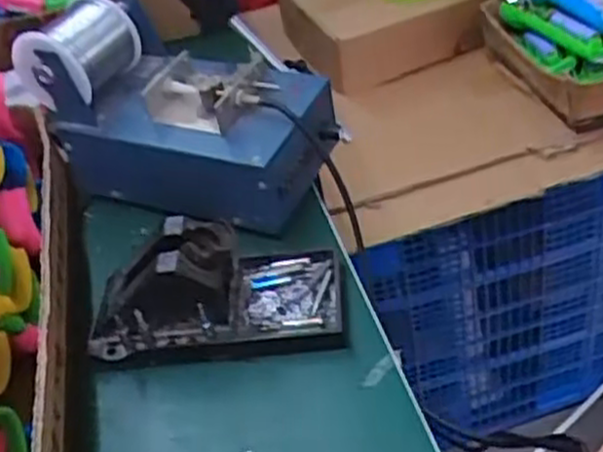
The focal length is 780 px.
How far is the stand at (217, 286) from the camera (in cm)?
48.8
